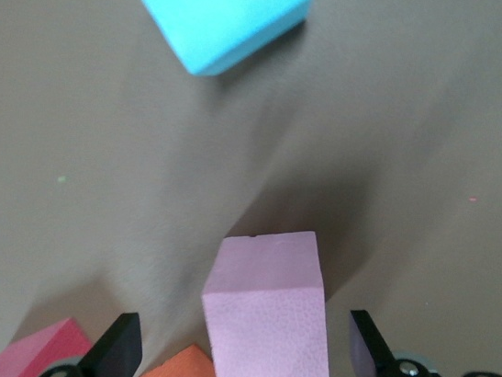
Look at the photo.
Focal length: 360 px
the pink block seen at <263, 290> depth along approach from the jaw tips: 0.4 in
